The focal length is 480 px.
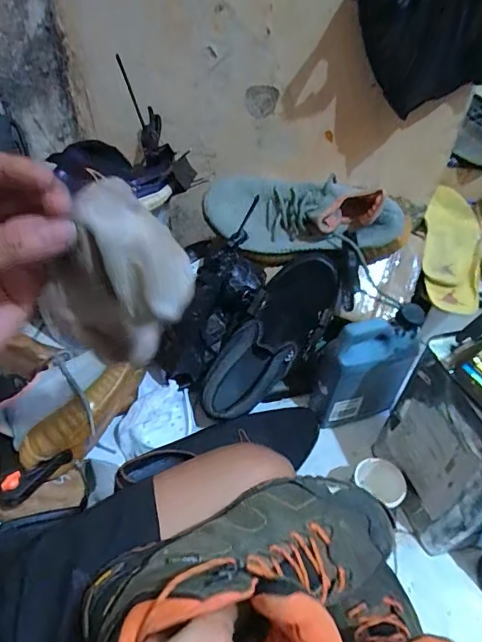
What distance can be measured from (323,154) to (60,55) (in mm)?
434

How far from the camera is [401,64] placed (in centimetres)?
61.9

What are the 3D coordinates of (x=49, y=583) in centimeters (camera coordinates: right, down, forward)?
(-16.1, 22.0, 39.6)

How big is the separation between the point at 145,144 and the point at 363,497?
1.935ft

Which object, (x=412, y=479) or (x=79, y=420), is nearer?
(x=79, y=420)

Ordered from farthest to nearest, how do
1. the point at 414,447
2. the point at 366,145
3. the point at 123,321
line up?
the point at 366,145 > the point at 414,447 > the point at 123,321

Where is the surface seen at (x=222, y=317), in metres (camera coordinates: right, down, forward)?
(-0.030, -0.005, 0.737)

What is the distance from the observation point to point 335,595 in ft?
1.288

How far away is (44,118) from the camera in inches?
30.19

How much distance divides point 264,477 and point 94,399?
0.239 metres

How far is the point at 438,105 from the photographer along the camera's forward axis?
68.9cm

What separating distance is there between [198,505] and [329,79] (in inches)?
23.32

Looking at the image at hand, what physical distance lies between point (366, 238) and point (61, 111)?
528mm

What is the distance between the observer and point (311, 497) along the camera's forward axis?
418 mm

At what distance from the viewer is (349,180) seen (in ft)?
2.579

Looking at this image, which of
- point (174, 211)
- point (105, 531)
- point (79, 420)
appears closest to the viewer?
point (105, 531)

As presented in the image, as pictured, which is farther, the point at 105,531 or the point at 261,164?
the point at 261,164

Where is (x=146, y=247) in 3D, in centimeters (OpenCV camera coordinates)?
(-4.3, -3.4, 21.6)

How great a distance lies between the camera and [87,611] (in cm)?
36.5

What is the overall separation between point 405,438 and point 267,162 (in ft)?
1.590

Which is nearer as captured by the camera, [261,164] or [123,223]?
[123,223]

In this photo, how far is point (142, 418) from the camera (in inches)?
25.82

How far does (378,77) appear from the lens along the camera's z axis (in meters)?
0.651
